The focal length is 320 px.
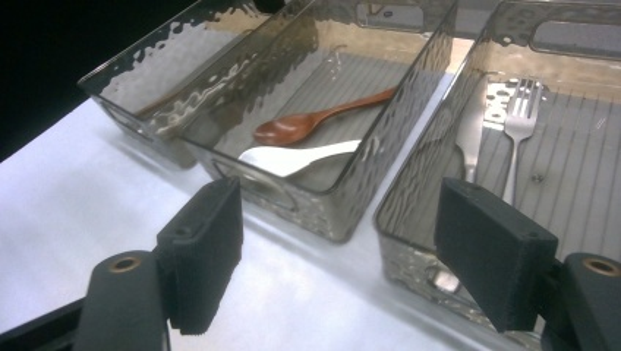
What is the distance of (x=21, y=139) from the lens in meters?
0.500

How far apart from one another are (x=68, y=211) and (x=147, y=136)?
4.93 inches

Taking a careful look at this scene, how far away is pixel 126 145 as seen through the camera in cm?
39.6

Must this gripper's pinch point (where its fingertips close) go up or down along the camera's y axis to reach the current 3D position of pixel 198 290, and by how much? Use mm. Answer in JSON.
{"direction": "down", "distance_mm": 18}

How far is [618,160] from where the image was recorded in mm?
248

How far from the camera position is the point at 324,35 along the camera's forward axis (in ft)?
1.360

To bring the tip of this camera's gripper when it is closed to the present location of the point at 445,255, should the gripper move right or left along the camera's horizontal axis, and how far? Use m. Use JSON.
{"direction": "right", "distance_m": 0.031}

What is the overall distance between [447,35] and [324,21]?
160 millimetres

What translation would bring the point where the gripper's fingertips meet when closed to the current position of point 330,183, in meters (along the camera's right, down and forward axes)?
(0.010, 0.001, 0.181)

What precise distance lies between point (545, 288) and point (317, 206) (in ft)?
0.500

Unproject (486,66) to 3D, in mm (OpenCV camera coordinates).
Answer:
(184, -114, 329)

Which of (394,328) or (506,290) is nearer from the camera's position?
(506,290)

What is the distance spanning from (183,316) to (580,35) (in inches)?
14.36

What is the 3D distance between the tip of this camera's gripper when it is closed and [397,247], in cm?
8.1

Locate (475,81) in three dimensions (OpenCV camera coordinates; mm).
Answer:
(158, -91, 304)

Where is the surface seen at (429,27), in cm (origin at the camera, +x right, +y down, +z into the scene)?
(13.1, -16.3, 34.6)

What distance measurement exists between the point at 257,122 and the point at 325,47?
154mm

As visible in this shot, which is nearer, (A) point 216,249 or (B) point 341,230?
(A) point 216,249

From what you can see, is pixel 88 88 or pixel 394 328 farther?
pixel 88 88

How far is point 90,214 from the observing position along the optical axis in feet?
1.113

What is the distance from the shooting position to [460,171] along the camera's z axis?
27.0cm

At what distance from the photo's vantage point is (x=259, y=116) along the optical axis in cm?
34.6

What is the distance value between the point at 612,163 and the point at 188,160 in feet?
1.248

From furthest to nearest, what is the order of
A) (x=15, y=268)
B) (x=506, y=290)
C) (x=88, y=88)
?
(x=88, y=88)
(x=15, y=268)
(x=506, y=290)

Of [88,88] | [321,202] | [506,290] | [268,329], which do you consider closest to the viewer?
[506,290]

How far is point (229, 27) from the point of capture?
0.493 meters

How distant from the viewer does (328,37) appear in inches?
16.43
